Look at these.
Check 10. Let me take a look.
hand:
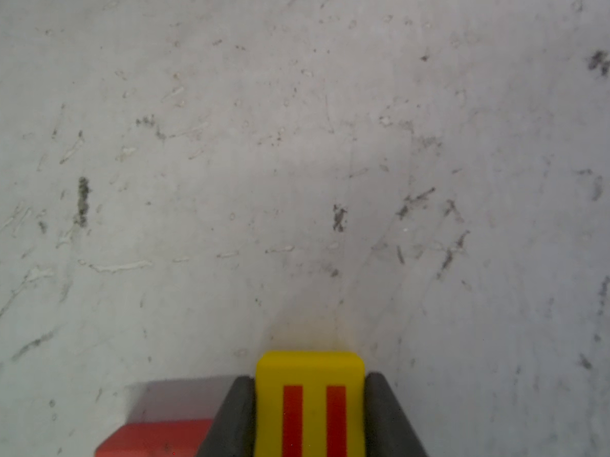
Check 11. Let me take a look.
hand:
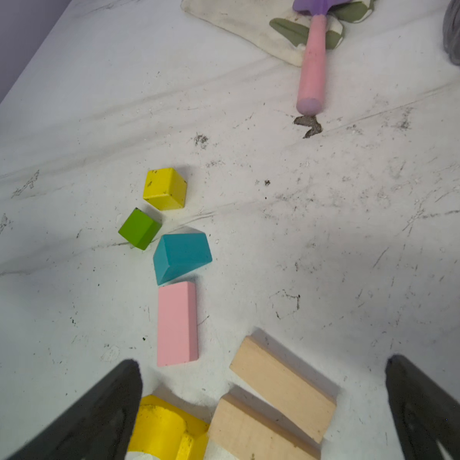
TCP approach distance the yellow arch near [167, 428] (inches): 1.8
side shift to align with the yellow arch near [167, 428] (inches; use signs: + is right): -2.6
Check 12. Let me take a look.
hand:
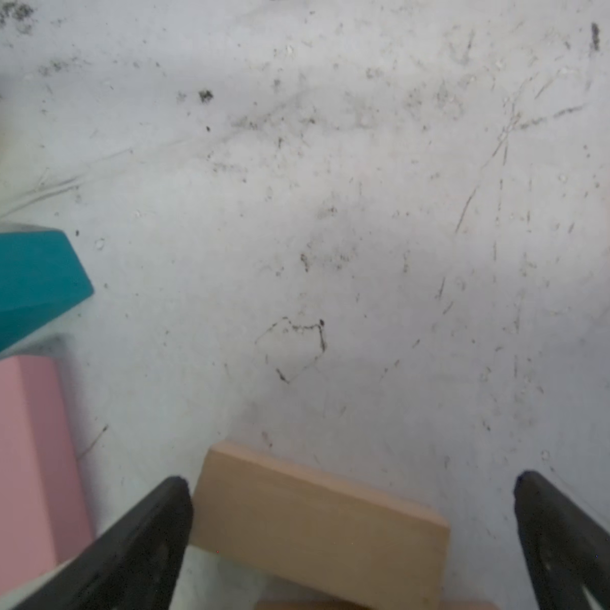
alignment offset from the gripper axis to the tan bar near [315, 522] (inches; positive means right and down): [-0.3, 0.5]
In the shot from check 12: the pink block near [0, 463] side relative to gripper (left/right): left
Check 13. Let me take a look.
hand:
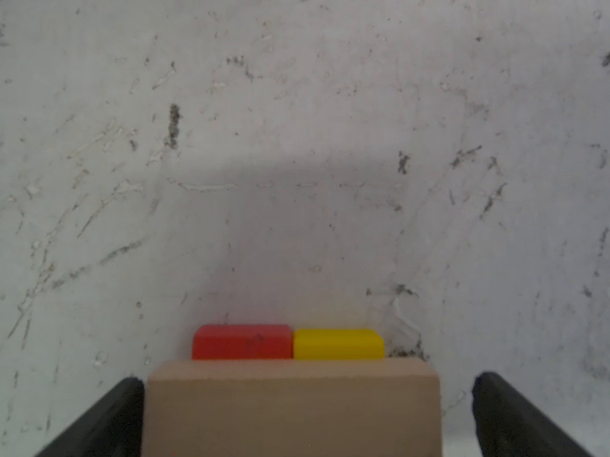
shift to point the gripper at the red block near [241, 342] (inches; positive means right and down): [-0.7, -0.2]
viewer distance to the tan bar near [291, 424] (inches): 3.4
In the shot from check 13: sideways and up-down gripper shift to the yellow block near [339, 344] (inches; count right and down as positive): [0.4, -0.1]
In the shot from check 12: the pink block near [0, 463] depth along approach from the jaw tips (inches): 0.3
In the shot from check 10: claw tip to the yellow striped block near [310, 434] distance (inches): 0.4
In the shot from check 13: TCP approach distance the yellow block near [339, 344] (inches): 0.5
